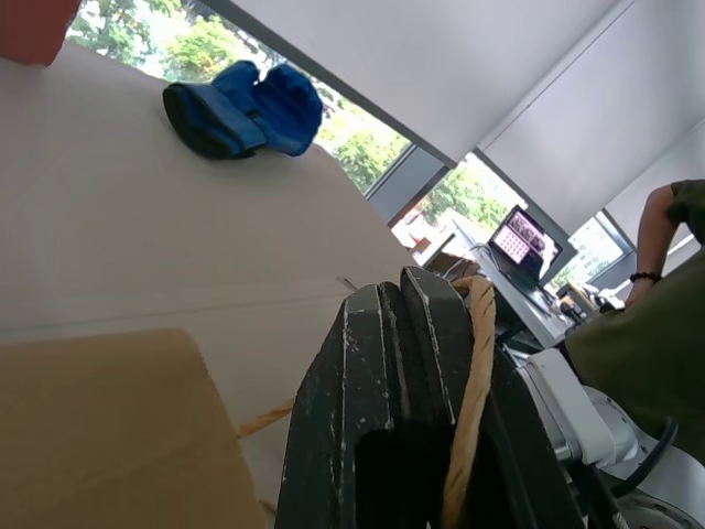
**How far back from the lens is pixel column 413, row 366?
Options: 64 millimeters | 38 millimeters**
64 millimeters

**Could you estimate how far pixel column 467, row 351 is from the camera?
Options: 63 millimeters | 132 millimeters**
63 millimeters

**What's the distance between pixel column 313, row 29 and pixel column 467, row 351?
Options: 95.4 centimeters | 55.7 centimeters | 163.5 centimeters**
95.4 centimeters

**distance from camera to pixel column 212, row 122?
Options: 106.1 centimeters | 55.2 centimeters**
55.2 centimeters

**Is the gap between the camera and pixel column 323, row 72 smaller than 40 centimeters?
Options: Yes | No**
No

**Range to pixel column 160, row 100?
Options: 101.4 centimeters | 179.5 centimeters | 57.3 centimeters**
57.3 centimeters

